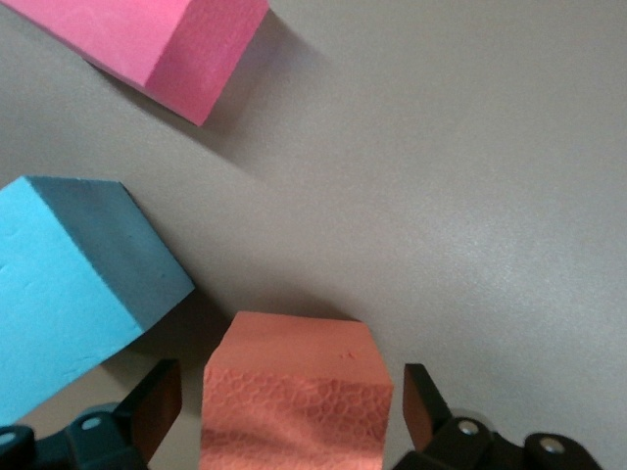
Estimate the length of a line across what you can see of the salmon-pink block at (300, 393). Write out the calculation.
True size: about 5.8 cm
Endpoints: (204, 390), (391, 397)
Apparent size = sqrt((391 - 204)^2 + (397 - 390)^2) = 187 px
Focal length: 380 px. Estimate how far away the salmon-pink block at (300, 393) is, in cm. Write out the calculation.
Depth = focal length * true size / apparent size = 380 * 5.8 / 187 = 11.8 cm
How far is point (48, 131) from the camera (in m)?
0.17
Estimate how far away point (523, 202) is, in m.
0.18
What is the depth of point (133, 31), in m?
0.11
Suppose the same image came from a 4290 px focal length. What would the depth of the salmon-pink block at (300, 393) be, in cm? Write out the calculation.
Depth = focal length * true size / apparent size = 4290 * 5.8 / 187 = 133.1 cm
